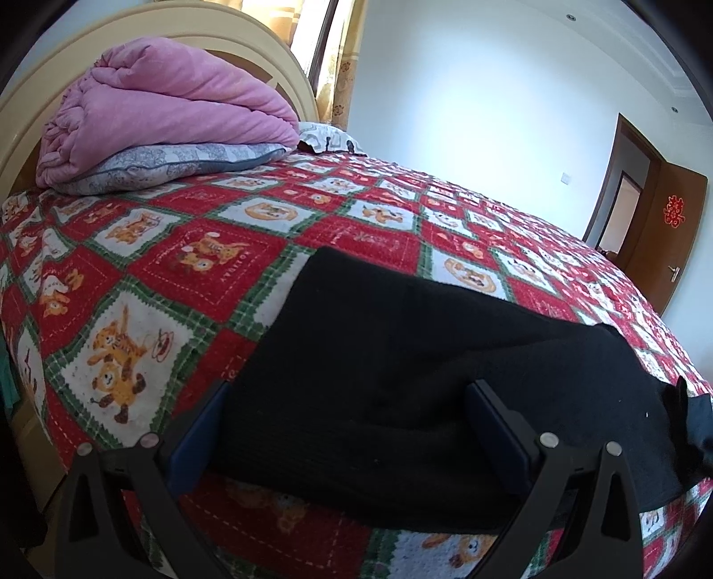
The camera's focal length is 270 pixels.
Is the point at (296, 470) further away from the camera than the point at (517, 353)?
no
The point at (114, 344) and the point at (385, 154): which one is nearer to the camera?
the point at (114, 344)
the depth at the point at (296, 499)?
8.2 centimeters
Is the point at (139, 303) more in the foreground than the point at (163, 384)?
no
